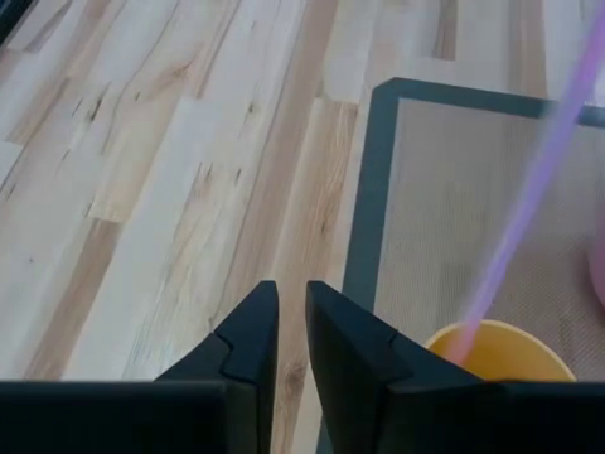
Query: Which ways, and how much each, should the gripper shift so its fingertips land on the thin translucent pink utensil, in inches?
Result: Right 11.0 in, up 0.5 in and forward 11.6 in
